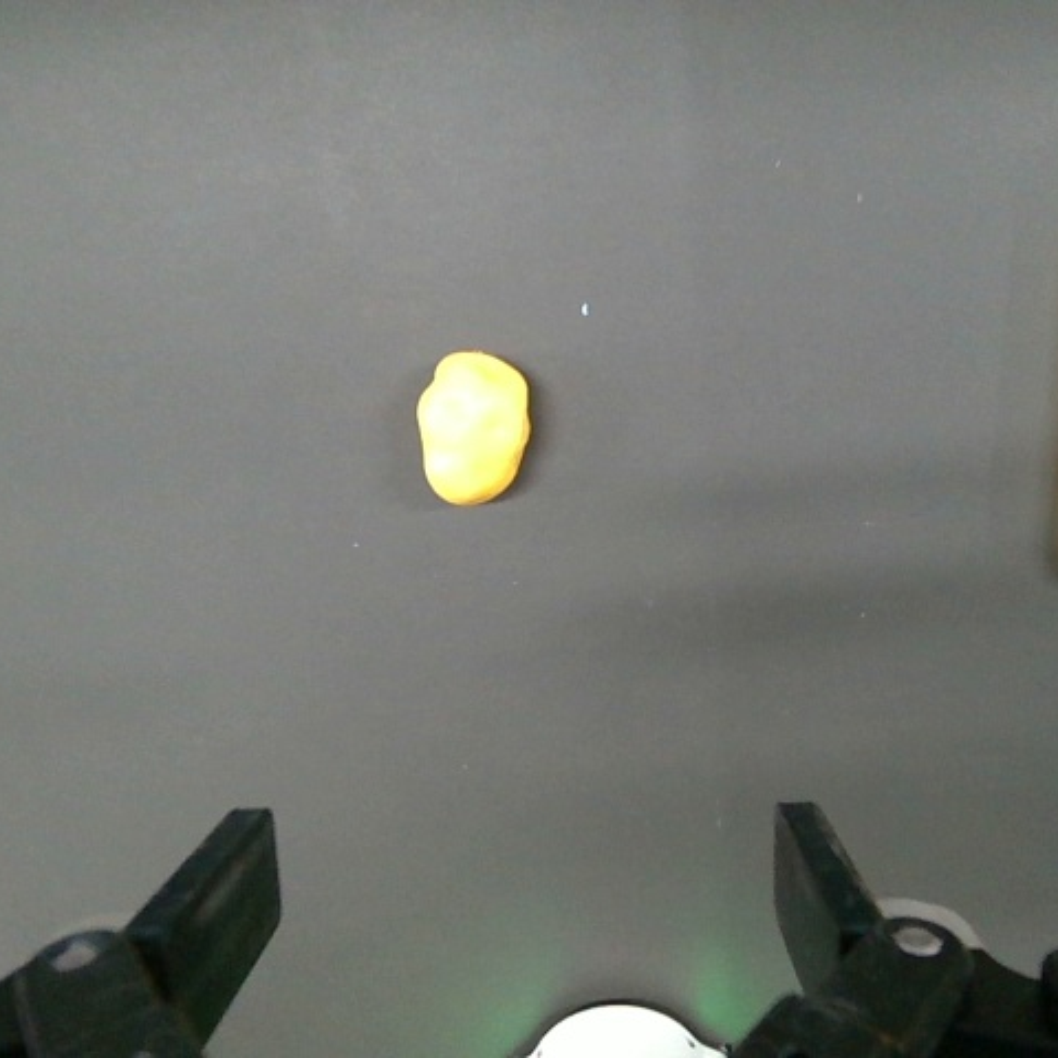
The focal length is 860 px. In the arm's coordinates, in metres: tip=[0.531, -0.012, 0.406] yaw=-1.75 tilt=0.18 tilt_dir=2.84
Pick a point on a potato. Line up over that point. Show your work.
Potato: at (470, 430)
Where the gripper would land: (579, 467)
Error right in the picture ≈ -0.062 m
Error up in the picture ≈ 0.033 m
Picture right, in the arm's axes = (cos(yaw), sin(yaw)) = (cos(-1.75), sin(-1.75)) = (-0.178, -0.984)
Picture up, in the arm's axes = (-sin(yaw), cos(yaw)) = (0.984, -0.178)
Move = error right · picture right + error up · picture up = -0.062 · (-0.178, -0.984) + 0.033 · (0.984, -0.178) = (0.044, 0.055) m
New position = tip + move = (0.531, -0.012) + (0.044, 0.055) = (0.575, 0.043) m
Distance to move = √(0.044² + 0.055²) = 0.070 m
Lined up to begin with (within 0.02 m)? 0.070 ≥ 0.02, so no
